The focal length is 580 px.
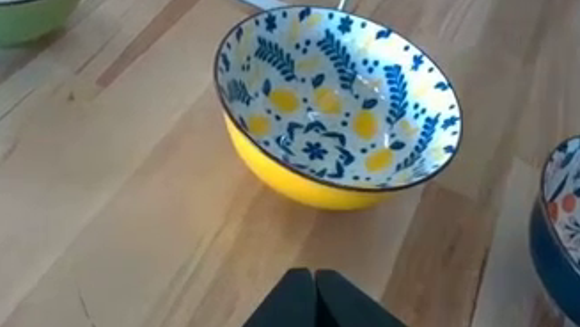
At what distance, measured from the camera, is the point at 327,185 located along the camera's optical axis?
0.761 ft

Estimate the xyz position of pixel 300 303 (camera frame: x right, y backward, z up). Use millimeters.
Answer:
(2, -87, -21)

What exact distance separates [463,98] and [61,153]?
0.820ft

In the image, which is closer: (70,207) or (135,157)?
(70,207)

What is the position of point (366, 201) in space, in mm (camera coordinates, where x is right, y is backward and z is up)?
(33, -249, -17)

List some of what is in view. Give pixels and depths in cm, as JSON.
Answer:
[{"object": "yellow bowl", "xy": [339, 107], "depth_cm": 32.4}]

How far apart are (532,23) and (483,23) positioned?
0.049 m

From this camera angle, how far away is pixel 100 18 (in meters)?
0.348

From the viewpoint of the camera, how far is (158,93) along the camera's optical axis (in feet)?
1.049

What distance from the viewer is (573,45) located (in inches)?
17.99

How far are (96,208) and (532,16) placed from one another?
37.6 cm

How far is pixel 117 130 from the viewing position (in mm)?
296

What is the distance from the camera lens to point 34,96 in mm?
296

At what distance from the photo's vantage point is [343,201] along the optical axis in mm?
247

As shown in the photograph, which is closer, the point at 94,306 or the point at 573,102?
the point at 94,306

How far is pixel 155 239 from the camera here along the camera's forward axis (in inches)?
10.22

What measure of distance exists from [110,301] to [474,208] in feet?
0.652

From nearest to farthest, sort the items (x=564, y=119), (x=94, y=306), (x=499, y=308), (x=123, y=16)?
(x=94, y=306)
(x=499, y=308)
(x=123, y=16)
(x=564, y=119)
